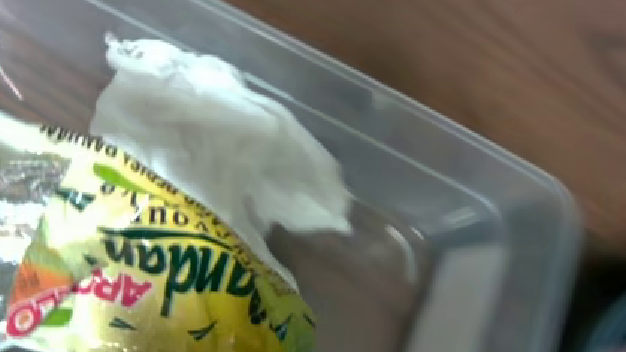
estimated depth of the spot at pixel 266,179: 23.2 centimetres
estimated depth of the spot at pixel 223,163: 22.8 centimetres
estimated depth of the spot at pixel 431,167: 21.8 centimetres
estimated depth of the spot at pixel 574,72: 34.3 centimetres
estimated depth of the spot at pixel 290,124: 22.0 centimetres
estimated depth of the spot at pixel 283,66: 19.8 centimetres
